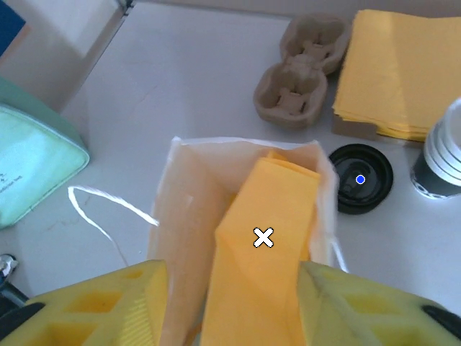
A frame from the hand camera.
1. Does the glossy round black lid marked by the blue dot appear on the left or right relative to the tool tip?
Right.
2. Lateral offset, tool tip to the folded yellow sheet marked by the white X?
Right 0.025 meters.
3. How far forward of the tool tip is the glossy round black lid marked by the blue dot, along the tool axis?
0.278 meters.
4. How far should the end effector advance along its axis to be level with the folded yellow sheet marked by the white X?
0.111 meters.
